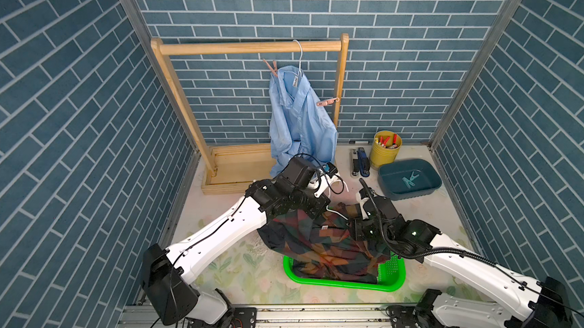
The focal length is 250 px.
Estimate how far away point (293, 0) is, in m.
0.787
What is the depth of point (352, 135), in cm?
123.8
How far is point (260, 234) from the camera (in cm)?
74.8
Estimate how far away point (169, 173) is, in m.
1.040
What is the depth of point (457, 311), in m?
0.581
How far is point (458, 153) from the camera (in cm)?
108.6
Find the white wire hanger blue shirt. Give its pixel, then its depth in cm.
(300, 73), 77.8 cm
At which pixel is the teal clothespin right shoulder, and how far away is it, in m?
(409, 182), 1.077 m
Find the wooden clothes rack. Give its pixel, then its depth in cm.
(229, 168), 113.6 cm
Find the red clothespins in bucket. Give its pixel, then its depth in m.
(380, 140), 1.071 m
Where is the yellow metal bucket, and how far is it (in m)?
(386, 145), 1.090 m
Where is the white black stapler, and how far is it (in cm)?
(356, 166), 108.0 cm
